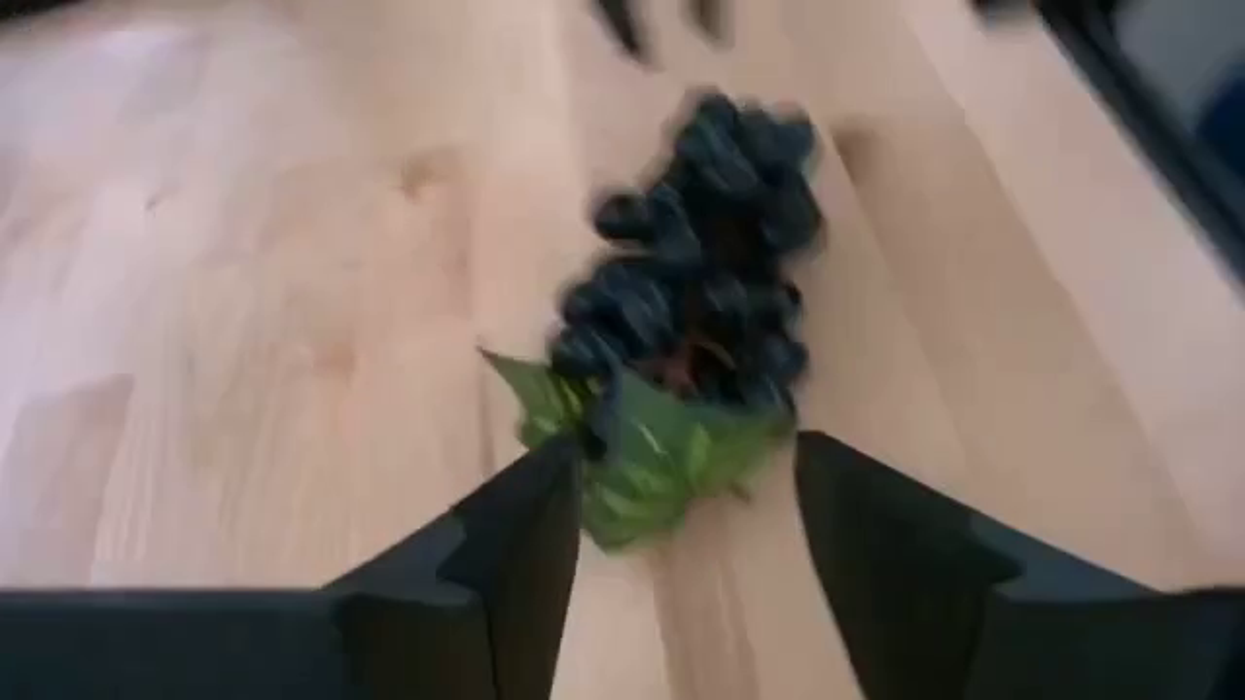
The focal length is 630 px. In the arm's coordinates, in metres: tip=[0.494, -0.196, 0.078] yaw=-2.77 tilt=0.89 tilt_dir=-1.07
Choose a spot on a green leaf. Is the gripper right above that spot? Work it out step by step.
Green leaf: at (652, 457)
Going straight down, the gripper lands at: (708, 561)
Error right in the image ≈ -0.009 m
Error up in the image ≈ 0.012 m
Image right, in the arm's axes = (cos(yaw), sin(yaw)) = (cos(-2.77), sin(-2.77)) = (-0.932, -0.363)
Image up, in the arm's axes = (-sin(yaw), cos(yaw)) = (0.363, -0.932)
Move = error right × image right + error up × image up = -0.009 × (-0.932, -0.363) + 0.012 × (0.363, -0.932) = (0.013, -0.008) m
New position = tip + move = (0.494, -0.196) + (0.013, -0.008) = (0.507, -0.204) m
Distance to move = √(0.013² + (-0.008)²) = 0.015 m
Lined up (within 0.02 m)? 0.015 < 0.02, so yes
